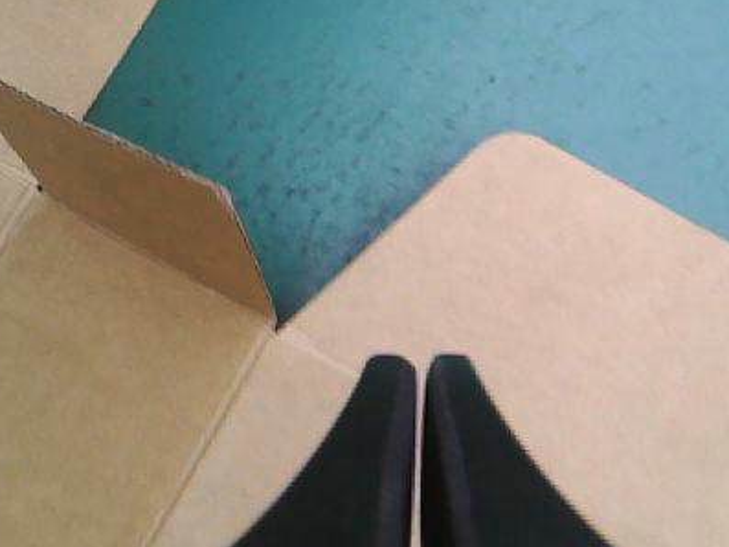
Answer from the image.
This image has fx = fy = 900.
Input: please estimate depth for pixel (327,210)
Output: about 31.1 cm
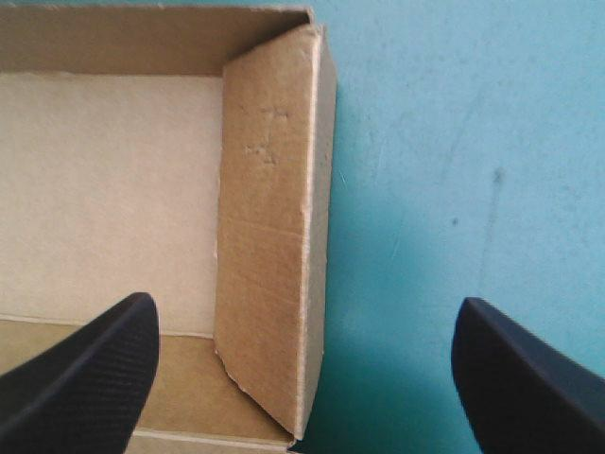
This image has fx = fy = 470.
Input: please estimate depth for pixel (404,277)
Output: about 29.2 cm
